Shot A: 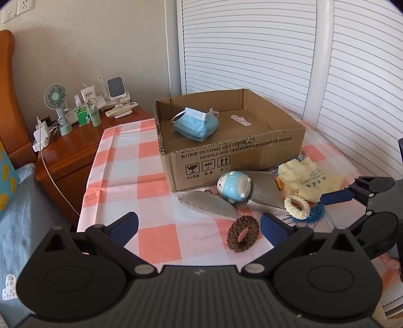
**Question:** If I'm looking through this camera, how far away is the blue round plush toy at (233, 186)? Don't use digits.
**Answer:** Twenty-five centimetres.

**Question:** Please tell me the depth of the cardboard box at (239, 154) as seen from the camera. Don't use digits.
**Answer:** Twenty-eight centimetres.

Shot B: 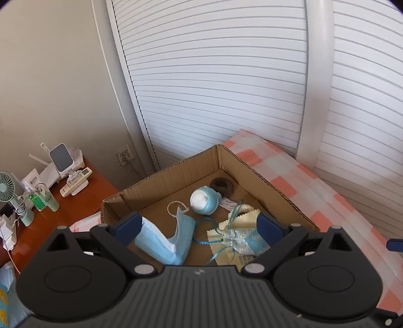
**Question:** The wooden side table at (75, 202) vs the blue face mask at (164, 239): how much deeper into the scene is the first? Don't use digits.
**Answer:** Twenty-five centimetres.

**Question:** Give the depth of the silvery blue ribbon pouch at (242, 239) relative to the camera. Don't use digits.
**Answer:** Twenty-four centimetres.

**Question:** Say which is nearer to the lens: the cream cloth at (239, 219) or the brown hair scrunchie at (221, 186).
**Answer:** The cream cloth.

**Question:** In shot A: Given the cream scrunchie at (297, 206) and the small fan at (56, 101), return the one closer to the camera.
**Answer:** The cream scrunchie.

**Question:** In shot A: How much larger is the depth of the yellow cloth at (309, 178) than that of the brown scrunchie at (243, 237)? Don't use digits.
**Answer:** Six centimetres.

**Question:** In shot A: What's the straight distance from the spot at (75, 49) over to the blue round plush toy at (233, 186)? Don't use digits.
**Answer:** Ninety centimetres.

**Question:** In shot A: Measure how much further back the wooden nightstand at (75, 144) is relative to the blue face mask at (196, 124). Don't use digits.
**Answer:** Eighteen centimetres.

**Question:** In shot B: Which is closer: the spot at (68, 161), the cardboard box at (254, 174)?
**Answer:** The cardboard box at (254, 174).

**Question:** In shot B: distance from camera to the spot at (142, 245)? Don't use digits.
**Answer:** Twenty-six centimetres.

